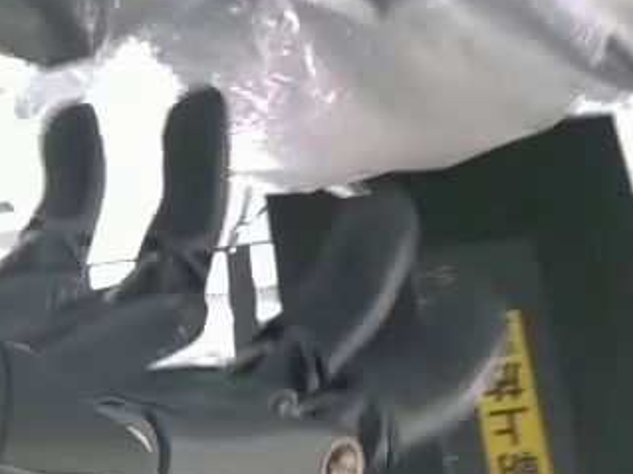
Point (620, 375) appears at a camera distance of 310 mm.
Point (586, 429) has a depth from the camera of 305 mm.
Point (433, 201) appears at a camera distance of 328 mm.
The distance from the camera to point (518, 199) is 327 mm.
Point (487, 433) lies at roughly 305 mm from the camera.
